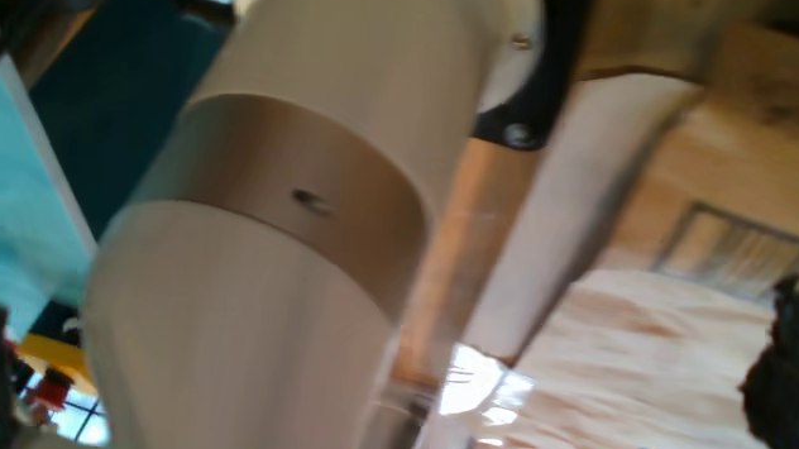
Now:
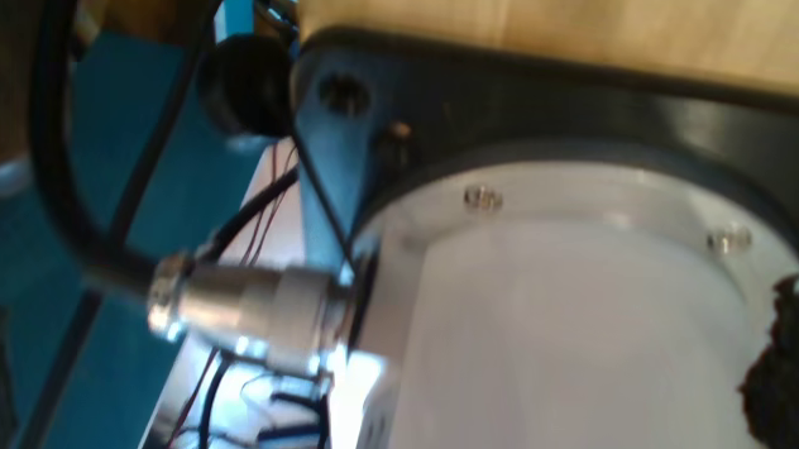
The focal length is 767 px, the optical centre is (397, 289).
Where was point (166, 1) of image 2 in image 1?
out of view
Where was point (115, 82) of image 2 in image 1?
out of view
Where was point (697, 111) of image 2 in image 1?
out of view
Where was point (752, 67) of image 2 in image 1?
out of view
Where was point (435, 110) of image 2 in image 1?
out of view
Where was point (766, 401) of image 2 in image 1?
on the gripper
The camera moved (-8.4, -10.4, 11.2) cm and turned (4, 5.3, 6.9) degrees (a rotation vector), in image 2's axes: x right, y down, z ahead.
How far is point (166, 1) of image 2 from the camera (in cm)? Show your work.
Match in image 1: out of view, so can't triangulate
Depth: about 139.1 cm
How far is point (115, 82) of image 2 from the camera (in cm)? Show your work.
Match in image 1: out of view, so can't triangulate
Depth: about 148.4 cm
